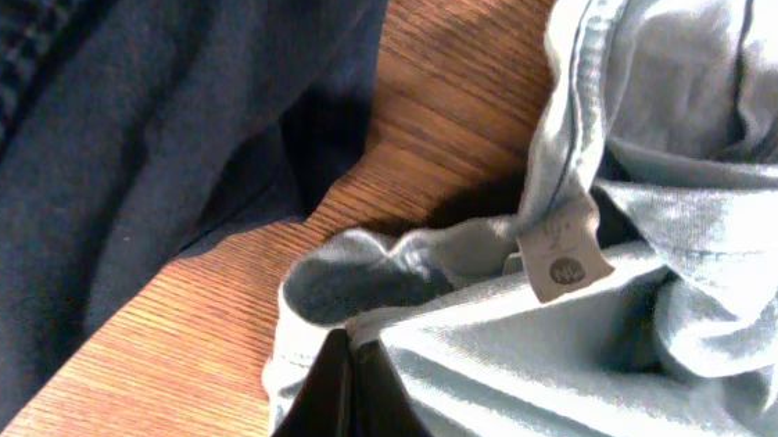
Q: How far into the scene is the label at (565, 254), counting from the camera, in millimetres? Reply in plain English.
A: The label at (565, 254) is at a depth of 115 mm.
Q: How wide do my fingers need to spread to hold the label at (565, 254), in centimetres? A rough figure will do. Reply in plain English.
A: A gripper closing on the label at (565, 254) needs an opening of about 2 cm.
